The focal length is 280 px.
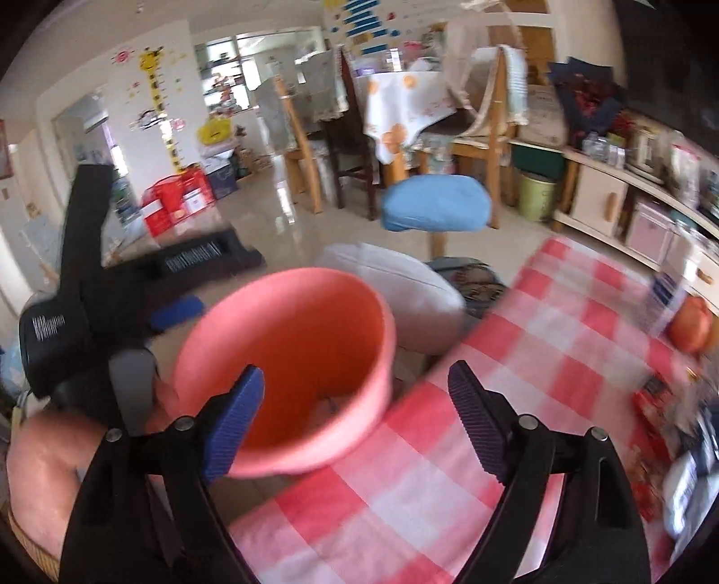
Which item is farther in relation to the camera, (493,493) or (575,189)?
(575,189)

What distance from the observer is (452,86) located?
858 millimetres

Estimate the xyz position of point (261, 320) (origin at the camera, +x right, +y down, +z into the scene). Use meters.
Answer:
(-0.109, 0.032, 0.307)

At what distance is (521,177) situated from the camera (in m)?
1.198

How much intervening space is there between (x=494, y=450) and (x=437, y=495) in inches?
5.54

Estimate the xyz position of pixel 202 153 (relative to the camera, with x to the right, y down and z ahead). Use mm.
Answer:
(-1649, -1504, 2364)

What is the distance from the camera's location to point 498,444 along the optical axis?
0.061m

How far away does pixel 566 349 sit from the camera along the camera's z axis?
22.2cm

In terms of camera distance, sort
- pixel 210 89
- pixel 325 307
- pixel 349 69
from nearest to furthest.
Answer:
pixel 325 307, pixel 349 69, pixel 210 89

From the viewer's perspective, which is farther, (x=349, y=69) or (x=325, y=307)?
(x=349, y=69)

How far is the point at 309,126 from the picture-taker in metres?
1.434

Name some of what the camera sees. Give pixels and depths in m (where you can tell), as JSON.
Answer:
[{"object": "checked table", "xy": [517, 382], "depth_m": 0.213}, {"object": "bucket", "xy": [288, 351], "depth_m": 0.322}, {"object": "blue stool", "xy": [434, 202], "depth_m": 0.569}, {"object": "orange fruit", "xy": [692, 324]}, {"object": "grey cushion", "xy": [405, 292], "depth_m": 0.345}]

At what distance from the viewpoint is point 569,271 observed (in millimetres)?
306

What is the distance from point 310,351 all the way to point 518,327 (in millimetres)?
242

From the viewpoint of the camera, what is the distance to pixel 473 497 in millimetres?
147

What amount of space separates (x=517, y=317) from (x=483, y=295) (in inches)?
12.22

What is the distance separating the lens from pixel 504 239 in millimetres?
1177

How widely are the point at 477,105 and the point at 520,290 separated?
3.619 feet
